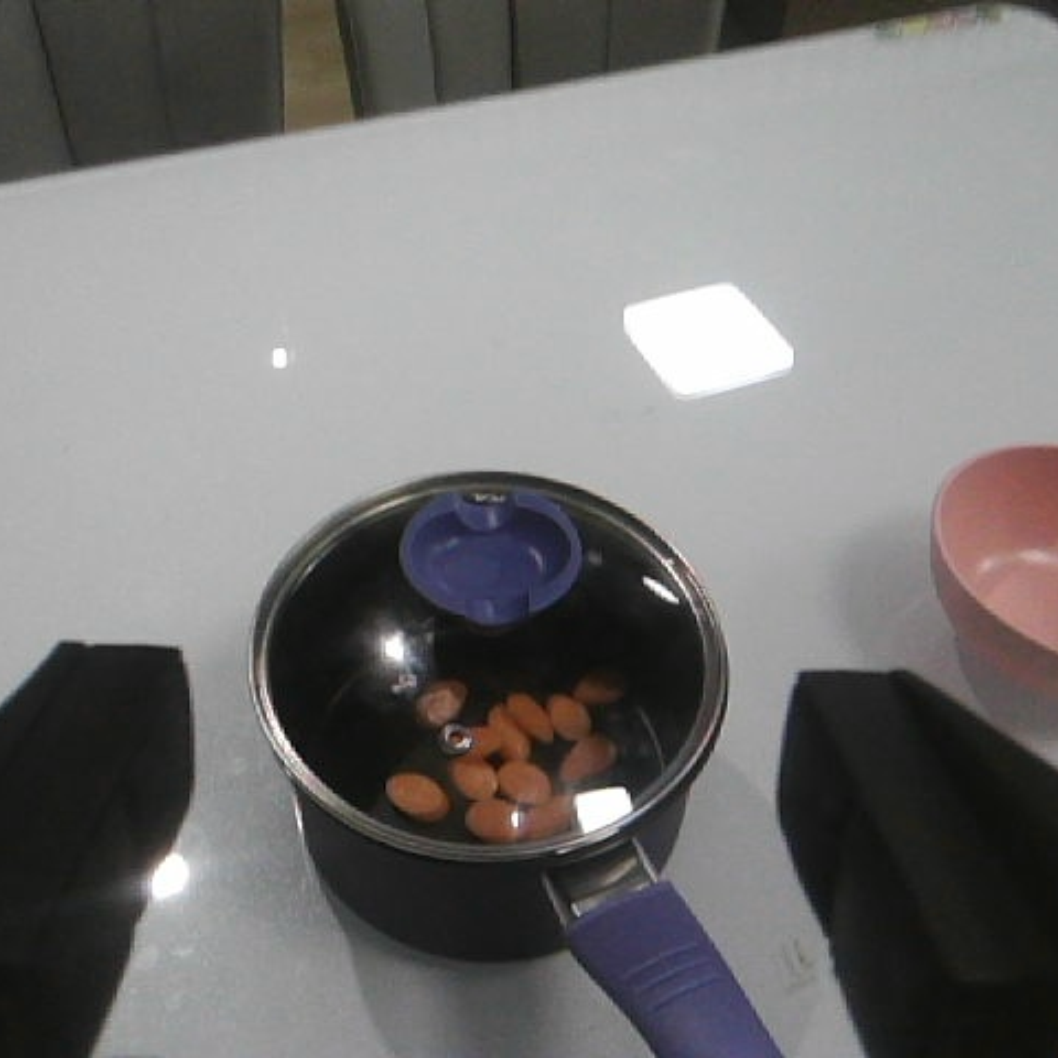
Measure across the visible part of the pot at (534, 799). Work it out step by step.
Actual size ~ 13.5 cm
Opposite edges: (299, 805), (708, 752)
Size in pixels = sqrt((708 - 299)**2 + (805 - 752)**2) = 412 px
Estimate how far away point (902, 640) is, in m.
0.494
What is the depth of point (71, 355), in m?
0.647
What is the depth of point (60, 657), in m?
0.102
